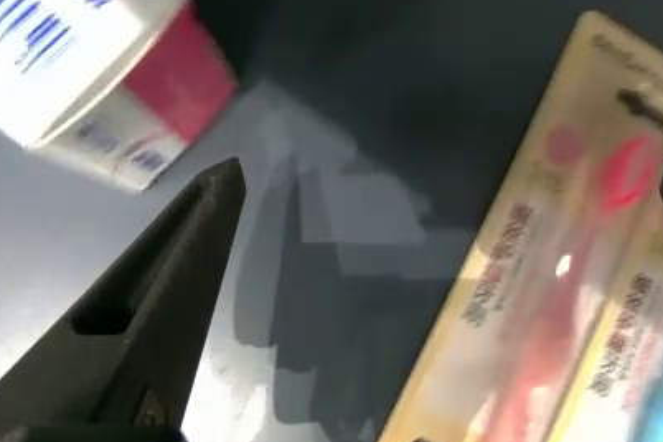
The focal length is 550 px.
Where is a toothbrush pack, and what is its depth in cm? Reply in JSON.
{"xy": [479, 401], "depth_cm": 16.4}
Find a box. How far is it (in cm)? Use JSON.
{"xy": [71, 50], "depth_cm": 10.8}
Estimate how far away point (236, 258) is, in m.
0.162
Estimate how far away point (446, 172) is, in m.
0.179
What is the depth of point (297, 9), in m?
0.180
